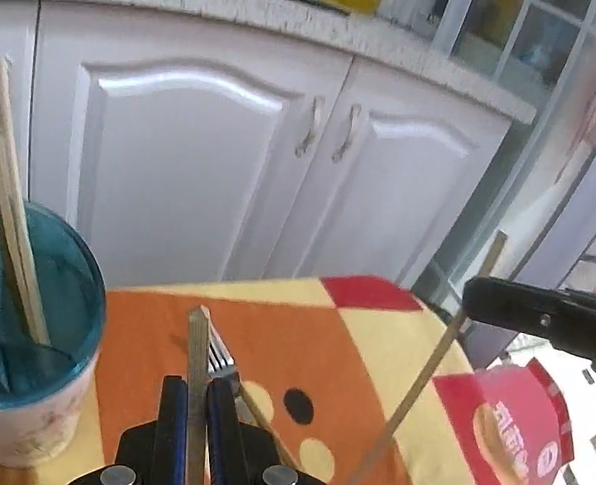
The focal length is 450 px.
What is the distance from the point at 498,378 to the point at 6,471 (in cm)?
92.8

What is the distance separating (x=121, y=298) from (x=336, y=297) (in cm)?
23.9

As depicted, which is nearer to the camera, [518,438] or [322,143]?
[322,143]

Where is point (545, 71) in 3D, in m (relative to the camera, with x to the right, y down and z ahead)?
(0.586, -0.393, 0.858)

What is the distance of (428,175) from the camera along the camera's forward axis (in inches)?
34.80

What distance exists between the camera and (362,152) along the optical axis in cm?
77.5

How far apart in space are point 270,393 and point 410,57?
0.544 meters

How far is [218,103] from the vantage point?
60.8 centimetres

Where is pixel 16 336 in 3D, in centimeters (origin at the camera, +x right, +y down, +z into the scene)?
(-17.4, 5.7, 23.4)

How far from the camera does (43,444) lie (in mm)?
215

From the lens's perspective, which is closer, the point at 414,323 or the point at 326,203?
the point at 414,323

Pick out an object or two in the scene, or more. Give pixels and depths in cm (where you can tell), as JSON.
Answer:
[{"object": "small table", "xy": [343, 333], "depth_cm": 46.6}, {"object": "fork", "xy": [222, 361]}]

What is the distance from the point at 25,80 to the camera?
0.462m

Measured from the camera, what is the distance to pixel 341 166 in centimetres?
77.8

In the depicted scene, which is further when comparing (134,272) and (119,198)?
(134,272)

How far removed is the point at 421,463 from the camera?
0.370 metres

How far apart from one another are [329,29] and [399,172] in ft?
1.143

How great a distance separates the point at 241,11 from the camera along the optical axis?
0.508 metres
